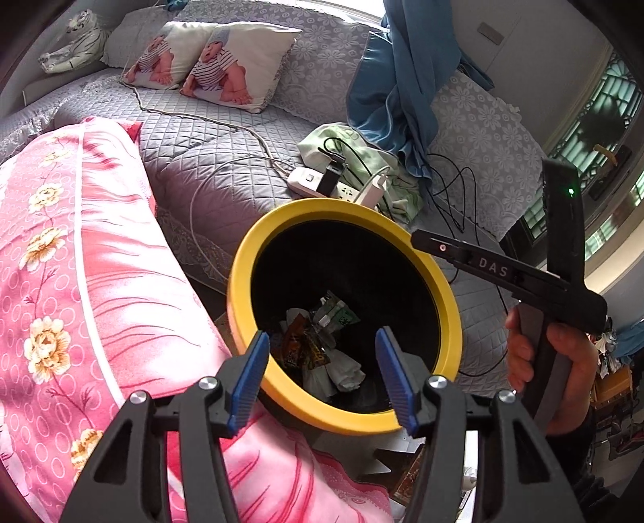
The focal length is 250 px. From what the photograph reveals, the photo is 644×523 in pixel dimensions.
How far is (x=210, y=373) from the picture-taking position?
16.3 centimetres

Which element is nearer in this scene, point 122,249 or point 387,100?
point 122,249

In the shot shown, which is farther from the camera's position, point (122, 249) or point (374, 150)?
point (374, 150)

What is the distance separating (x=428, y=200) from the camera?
605 millimetres

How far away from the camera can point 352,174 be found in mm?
507

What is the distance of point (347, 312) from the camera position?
1.374 feet

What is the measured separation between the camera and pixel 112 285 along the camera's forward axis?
0.434ft

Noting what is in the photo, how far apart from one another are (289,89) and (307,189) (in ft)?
1.997

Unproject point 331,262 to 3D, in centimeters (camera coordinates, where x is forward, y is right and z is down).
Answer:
(36.1, 1.3, -1.6)

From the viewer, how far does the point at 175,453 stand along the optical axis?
3.57 inches

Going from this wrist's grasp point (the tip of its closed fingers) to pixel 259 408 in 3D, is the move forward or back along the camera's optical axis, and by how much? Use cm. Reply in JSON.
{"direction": "forward", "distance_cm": 6.1}

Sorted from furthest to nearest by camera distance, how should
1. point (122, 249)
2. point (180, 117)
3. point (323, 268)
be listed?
point (180, 117), point (323, 268), point (122, 249)

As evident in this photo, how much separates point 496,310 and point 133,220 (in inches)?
28.20

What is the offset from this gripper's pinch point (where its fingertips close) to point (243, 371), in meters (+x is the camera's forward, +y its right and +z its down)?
(-0.041, -0.031, 0.004)

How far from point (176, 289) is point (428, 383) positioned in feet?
0.708

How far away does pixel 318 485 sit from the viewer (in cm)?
14.3

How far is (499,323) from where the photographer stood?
0.475m

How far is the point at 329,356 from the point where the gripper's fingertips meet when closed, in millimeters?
276

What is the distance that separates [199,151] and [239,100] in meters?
0.375

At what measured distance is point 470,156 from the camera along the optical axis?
68.8 cm

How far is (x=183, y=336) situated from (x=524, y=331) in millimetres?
266

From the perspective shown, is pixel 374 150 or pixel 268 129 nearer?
pixel 374 150

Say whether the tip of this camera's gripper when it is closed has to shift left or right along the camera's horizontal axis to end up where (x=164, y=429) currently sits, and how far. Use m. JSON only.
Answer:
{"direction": "left", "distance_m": 0.056}

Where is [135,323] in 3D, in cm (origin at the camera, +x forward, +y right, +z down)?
(13.0, -12.6, 3.3)

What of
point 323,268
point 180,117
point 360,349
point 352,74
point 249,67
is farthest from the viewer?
point 352,74

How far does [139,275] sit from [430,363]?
0.315m

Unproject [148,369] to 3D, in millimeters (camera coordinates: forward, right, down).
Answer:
(116, -106, 59)
